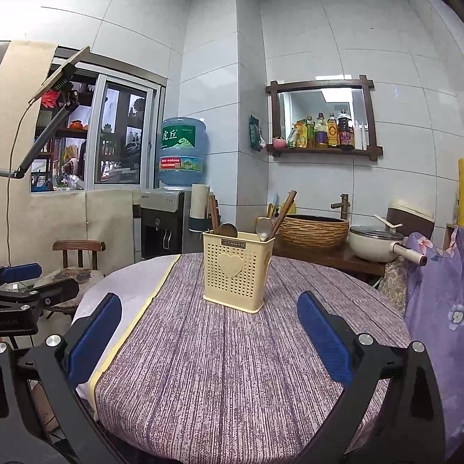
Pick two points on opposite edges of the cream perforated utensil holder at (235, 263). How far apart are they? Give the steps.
True span ≈ 16.8 cm
Edges: (228, 306), (239, 232)
Span in the image = √((239 - 228)² + (306 - 232)²) = 75 px
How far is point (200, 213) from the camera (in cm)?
107.5
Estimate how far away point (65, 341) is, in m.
0.065
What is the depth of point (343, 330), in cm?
7.3
